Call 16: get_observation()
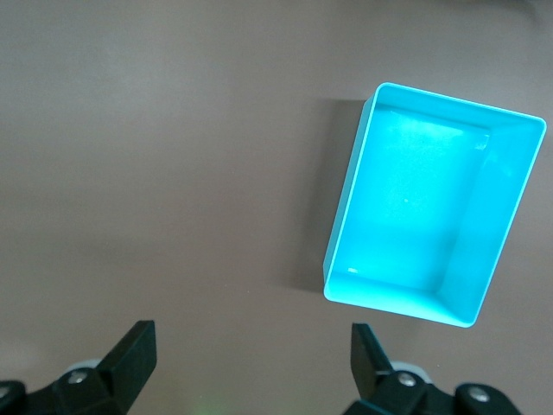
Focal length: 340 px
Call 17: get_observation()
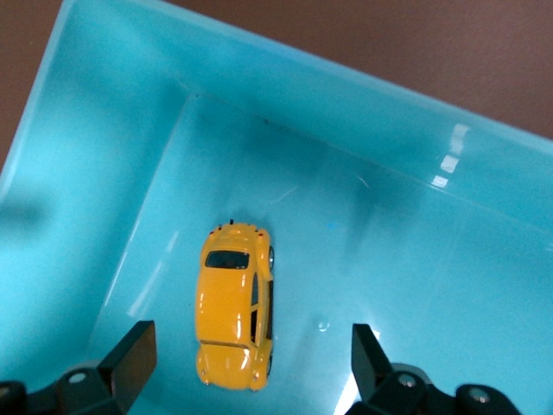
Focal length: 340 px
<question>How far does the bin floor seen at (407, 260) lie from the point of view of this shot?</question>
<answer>0.208 m</answer>
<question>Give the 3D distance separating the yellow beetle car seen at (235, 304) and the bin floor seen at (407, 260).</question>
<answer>0.109 m</answer>
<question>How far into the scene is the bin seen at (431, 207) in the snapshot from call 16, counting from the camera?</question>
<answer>0.576 m</answer>
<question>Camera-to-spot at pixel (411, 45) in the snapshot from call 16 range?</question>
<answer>0.528 m</answer>
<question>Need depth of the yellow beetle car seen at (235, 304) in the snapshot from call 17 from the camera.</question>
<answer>0.194 m</answer>
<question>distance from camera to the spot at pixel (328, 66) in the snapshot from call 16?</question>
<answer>0.535 m</answer>
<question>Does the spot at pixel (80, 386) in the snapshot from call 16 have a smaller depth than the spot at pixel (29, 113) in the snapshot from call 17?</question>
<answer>Yes</answer>
